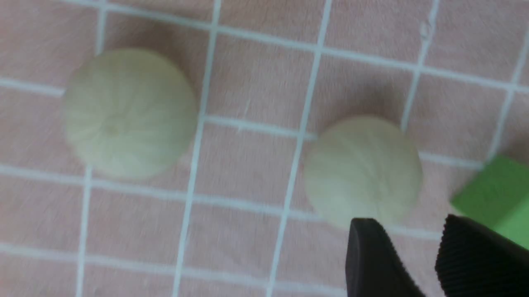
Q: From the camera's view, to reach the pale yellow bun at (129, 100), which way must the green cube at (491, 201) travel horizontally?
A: left
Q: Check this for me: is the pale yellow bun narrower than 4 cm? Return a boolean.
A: false
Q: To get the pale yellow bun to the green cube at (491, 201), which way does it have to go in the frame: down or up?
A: down
